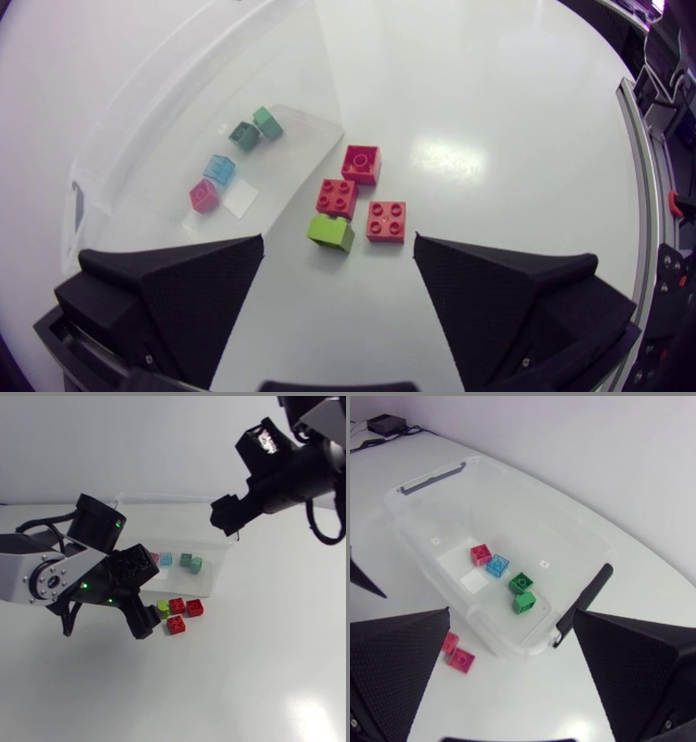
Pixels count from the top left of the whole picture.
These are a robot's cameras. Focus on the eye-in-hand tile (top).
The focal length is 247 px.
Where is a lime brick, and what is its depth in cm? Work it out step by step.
Pixel: (330, 229)
Endpoints: (327, 245), (335, 217)
Apparent size = sqrt((335 - 327)^2 + (245 - 217)^2) = 29 px
True size: about 2.4 cm
Distance = focal length * true size / apparent size = 247 * 2.4 / 29 = 20.4 cm
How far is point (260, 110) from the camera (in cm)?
16.8
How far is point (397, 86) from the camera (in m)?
0.30
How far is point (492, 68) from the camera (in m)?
0.27
